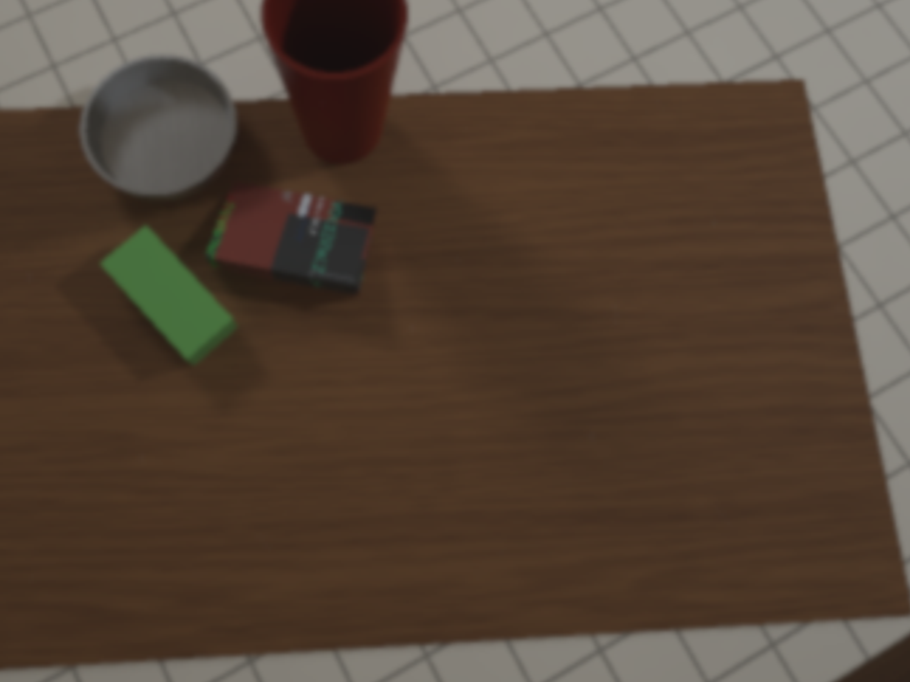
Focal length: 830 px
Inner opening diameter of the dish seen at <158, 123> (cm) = 8
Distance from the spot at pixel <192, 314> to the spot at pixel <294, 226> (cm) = 7
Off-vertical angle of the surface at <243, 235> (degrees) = 69
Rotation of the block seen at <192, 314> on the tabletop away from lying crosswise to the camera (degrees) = 45
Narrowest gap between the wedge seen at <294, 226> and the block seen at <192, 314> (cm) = 1
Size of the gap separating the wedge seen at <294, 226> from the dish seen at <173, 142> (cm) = 1
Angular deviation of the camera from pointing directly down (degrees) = 13
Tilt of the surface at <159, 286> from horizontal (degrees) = 0
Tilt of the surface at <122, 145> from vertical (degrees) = 90
